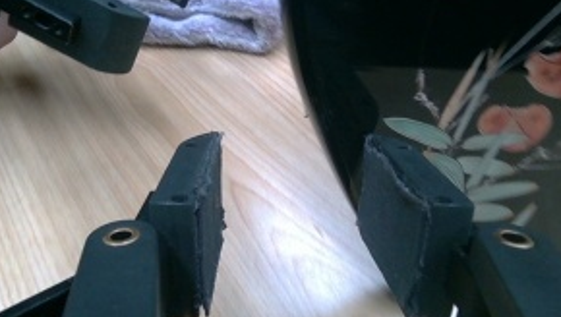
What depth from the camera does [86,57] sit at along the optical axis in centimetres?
13.1

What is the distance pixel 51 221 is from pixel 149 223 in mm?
117

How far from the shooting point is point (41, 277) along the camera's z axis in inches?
5.84

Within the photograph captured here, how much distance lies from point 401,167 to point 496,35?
0.151 ft

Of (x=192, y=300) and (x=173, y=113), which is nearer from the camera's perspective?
(x=192, y=300)

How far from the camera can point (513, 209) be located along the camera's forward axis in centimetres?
11.9

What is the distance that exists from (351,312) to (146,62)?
187 mm

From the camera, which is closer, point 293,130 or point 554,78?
point 554,78

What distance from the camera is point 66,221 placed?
0.167 metres

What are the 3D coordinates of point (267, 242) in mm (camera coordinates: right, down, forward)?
(-5, 33, 165)

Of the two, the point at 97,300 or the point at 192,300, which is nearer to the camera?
the point at 97,300

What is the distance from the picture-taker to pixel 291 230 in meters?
0.169

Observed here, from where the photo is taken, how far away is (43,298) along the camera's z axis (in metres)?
0.063

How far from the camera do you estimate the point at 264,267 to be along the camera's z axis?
0.514 ft

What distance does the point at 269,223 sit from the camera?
172mm

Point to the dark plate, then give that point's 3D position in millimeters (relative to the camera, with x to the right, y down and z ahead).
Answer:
(527,47), at (62, -28, 108)

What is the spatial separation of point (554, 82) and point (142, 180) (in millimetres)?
154

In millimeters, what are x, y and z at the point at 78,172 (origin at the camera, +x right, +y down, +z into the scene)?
(-92, 7, 186)
